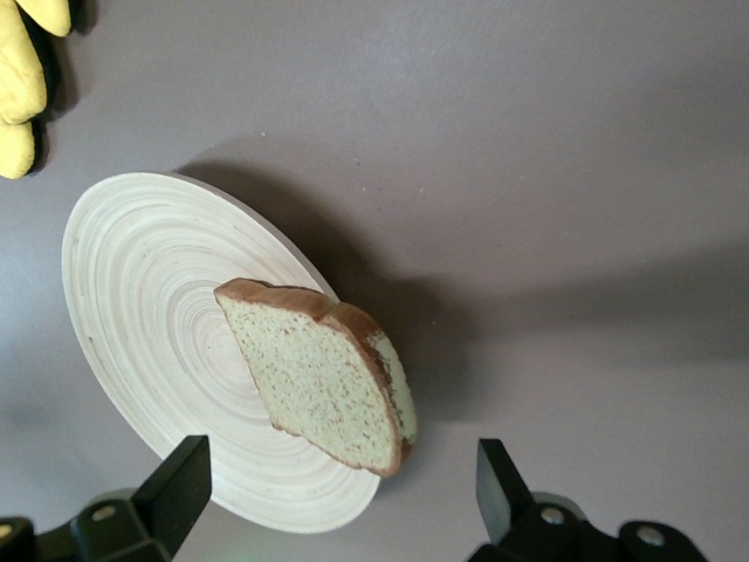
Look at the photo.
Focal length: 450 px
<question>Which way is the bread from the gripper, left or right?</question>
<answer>Left</answer>
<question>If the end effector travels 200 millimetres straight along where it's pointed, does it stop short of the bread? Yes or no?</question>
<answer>No</answer>
